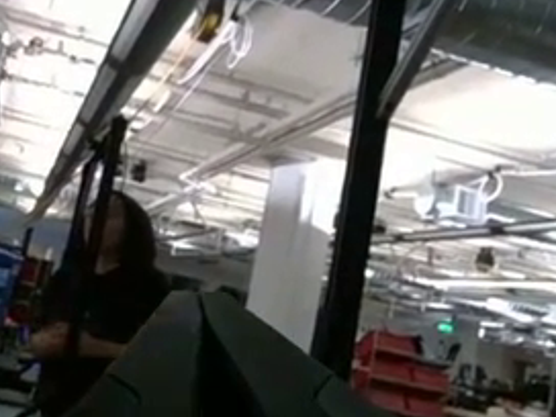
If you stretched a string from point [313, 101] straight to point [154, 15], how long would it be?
2.91 meters

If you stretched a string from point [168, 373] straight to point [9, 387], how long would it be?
2.87 meters

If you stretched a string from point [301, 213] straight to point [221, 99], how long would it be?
1.13 meters

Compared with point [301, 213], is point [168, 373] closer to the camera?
Yes

